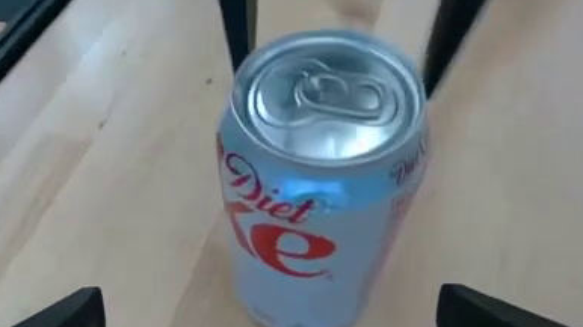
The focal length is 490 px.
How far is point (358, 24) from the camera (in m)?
0.34
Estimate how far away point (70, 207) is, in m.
0.27
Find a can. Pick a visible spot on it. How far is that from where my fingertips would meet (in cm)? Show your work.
Where the fingertips would meet: at (269, 311), depth ~ 10.9 cm
Can: at (322, 184), depth ~ 13.0 cm
Forward = object depth - fingertip depth = 13.0 - 10.9 = 2.1 cm
Right of the fingertips ~ 1.6 cm
Down from the fingertips ~ -3.0 cm
Distance = sqrt(forward**2 + right**2 + down**2) = sqrt(2.1**2 + 1.6**2 + (-3.0)**2) = 4.0 cm
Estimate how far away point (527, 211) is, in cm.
25.1
